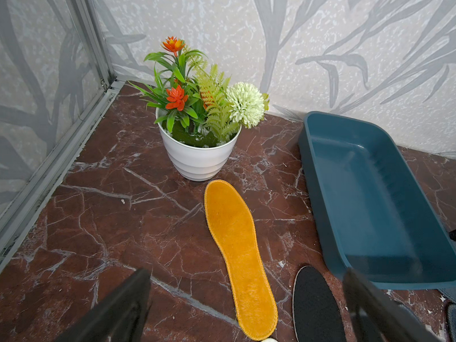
Is the flower pot at pixel (197,162) left of the claw? (yes/no) -> Yes.
Toward the flower pot at pixel (197,162): must the teal storage box at pixel (381,232) shift left or right in the frame? -> Left.
Relative to the flower pot at pixel (197,162), which way is the black insole in the photo: right or left? -> Right.
If someone slid the flower pot at pixel (197,162) over to the teal storage box at pixel (381,232), would it travel up or down in the frame? -> Down.
In the image, going from the flower pot at pixel (197,162) to the black insole, is the direction up or down? -> Down.
Is a 40 mm forward movement of the gripper going to undershoot the black insole with the fingertips? (yes/no) -> Yes.
